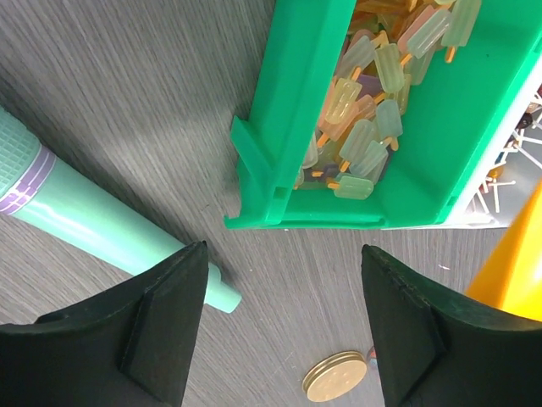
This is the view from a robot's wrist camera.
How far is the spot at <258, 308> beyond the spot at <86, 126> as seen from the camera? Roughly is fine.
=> 132 mm
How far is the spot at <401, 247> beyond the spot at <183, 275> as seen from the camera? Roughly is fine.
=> 235 mm
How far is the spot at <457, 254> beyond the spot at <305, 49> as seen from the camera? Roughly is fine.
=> 252 mm
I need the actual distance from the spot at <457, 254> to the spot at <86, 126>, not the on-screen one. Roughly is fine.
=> 377 mm
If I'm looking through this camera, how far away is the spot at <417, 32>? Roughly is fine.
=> 198 mm
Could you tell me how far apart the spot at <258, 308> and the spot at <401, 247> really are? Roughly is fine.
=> 150 mm
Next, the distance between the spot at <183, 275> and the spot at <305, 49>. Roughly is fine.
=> 97 mm
